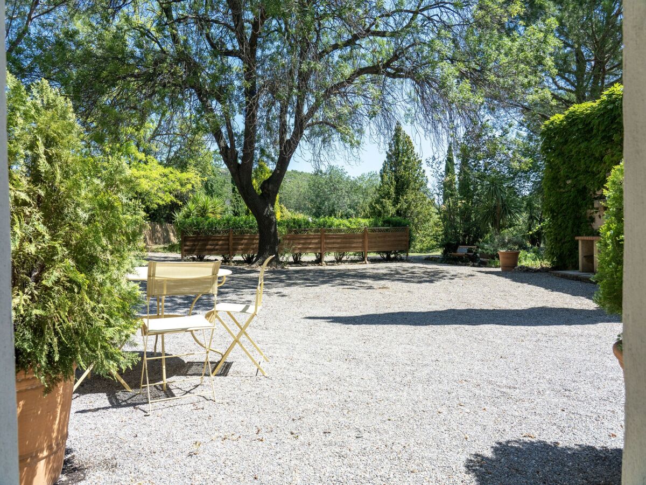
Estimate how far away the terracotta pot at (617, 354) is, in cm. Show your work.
Edge pixels: (620, 340), (622, 369)
Real span ≈ 14.2 cm
Apparent span = √((622 − 620)² + (369 − 340)²) = 29 px
Focal length ≈ 460 px
Depth = focal length × real span ÷ apparent span = 460 × 14.2 ÷ 29 = 225.2 cm
